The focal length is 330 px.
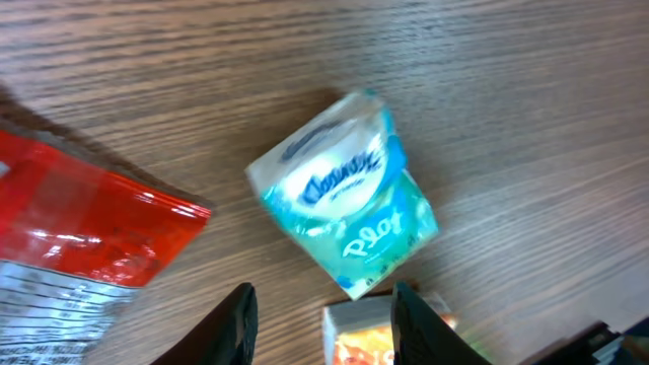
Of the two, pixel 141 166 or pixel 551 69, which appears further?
pixel 551 69

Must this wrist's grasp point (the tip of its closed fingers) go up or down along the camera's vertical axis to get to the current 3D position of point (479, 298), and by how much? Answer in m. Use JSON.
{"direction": "down", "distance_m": 0.049}

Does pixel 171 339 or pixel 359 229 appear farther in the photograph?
pixel 171 339

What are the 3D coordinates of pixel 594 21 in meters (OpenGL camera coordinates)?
(0.138, 0.083, -0.167)

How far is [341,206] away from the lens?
106mm

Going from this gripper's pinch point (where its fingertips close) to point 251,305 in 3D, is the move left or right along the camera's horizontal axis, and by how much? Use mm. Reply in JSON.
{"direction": "left", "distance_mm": 19}

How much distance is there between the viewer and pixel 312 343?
7.25 inches

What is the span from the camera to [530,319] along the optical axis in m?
0.286

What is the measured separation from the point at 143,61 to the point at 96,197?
0.044 meters

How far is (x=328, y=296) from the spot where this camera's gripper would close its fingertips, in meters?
0.082

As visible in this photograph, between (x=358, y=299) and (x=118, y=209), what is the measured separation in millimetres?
128

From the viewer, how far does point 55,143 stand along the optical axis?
0.096 metres

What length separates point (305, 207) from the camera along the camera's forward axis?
10.2 cm

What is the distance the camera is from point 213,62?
0.107 meters

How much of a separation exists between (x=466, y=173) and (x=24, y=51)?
18.2 centimetres

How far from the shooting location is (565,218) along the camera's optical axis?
0.237m

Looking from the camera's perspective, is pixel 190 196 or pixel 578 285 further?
pixel 578 285

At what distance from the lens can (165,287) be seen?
134mm

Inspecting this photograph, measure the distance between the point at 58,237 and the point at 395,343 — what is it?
9.8 centimetres

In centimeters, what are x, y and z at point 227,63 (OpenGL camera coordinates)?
(-3.2, 4.0, -10.9)

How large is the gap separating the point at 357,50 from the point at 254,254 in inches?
3.73

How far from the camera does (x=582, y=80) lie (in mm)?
182

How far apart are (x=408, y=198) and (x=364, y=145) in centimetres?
3.2

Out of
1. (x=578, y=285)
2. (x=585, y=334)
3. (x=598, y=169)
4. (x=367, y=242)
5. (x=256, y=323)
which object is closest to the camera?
(x=256, y=323)

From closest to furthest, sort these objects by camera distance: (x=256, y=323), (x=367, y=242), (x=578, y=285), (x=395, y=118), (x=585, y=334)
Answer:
(x=256, y=323) < (x=367, y=242) < (x=395, y=118) < (x=578, y=285) < (x=585, y=334)

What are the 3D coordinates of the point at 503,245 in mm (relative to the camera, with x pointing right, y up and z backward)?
(120, -42, -219)

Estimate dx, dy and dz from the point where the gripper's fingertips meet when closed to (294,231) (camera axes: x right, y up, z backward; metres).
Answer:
(-0.009, 0.018, -0.014)
